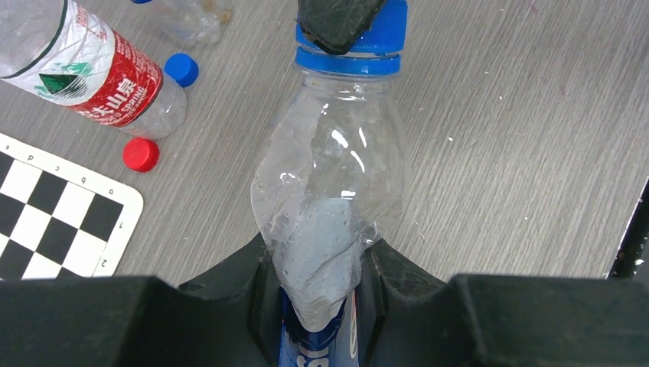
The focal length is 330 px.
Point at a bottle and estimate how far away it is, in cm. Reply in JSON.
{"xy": [70, 61], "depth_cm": 19.9}
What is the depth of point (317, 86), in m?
0.089
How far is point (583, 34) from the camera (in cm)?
24.9
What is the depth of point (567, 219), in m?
0.227
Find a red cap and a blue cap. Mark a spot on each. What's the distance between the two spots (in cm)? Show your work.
Red cap: at (141, 154), depth ≈ 29.7 cm
Blue cap: at (181, 66), depth ≈ 30.7 cm
Gap in the image plane ≈ 8.9 cm
Depth gap = 30.7 − 29.7 = 1.0 cm
Distance = √(gap in the image plane² + depth gap²) = √(8.9² + 1.0²) = 9.0 cm
